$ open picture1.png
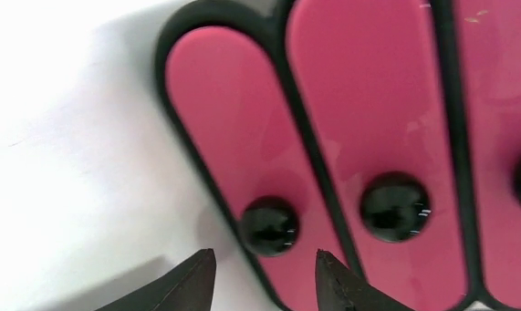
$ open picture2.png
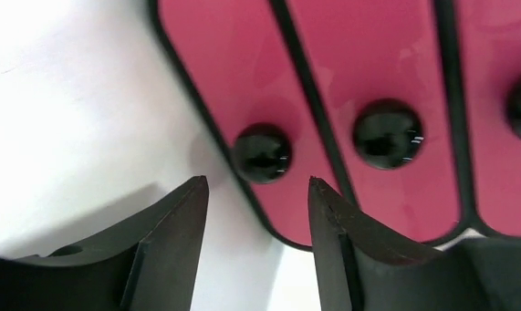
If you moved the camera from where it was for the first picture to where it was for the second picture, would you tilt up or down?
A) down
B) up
A) down
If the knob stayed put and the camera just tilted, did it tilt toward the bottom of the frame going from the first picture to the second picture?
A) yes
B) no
A) yes
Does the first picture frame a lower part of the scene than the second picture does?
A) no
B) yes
A) no
